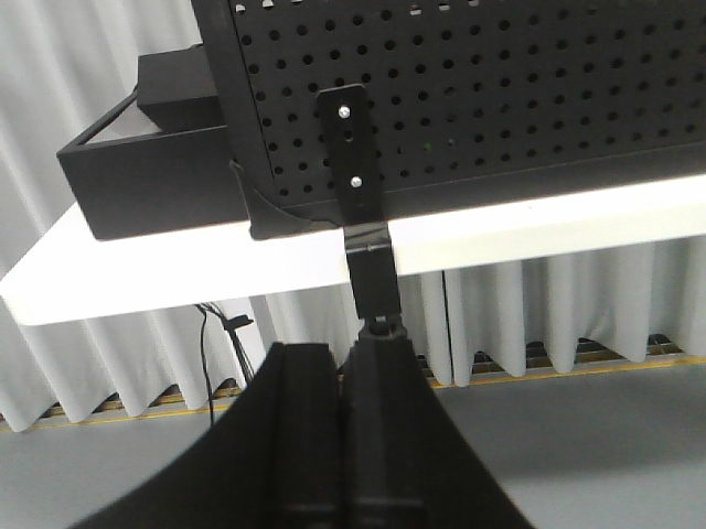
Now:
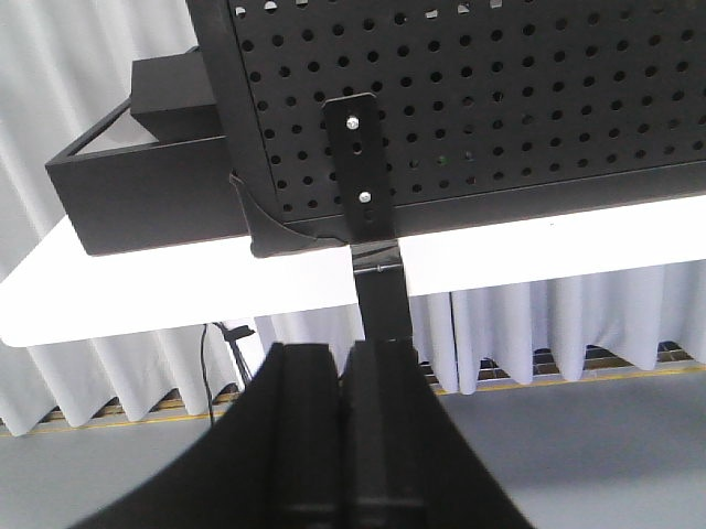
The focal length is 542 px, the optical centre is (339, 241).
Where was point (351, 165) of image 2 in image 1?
[343, 152]
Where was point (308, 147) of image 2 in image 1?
[303, 134]
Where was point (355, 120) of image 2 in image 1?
[347, 109]
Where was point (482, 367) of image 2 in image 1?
[476, 361]
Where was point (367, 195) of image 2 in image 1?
[359, 180]
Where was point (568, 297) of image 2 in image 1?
[559, 287]
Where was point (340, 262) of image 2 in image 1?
[333, 244]
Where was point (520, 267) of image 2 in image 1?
[500, 246]
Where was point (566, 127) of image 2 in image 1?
[541, 115]
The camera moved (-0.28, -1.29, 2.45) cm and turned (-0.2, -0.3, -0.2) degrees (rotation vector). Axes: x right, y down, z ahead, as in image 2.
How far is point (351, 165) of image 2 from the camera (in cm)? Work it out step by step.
Match in image 1: (343, 152)
Lens distortion: small
Corrected for the turn = (343, 152) rotated by (0.2, 0.3, 0.2) degrees = (346, 150)
Disparity in y = 150 - 165 = -15 px
Pixels from centre = 150 - 241 = -91 px
Depth = (focal length × move down - pixels from centre × move ahead) / disparity = (542 × (-1.29) - (-91) × 2.45) / (-15) = (-699.18 - (-222.95)) / (-15) = -476.23 / (-15) = 31.7 cm
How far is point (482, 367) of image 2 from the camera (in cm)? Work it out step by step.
Match in image 1: (476, 361)
Lens distortion: small
Corrected for the turn = (476, 361) rotated by (0.2, 0.3, 0.2) degrees = (478, 360)
Disparity in y = 360 - 367 = -7 px, too small to triangulate
Depth ≈ 135.9 cm
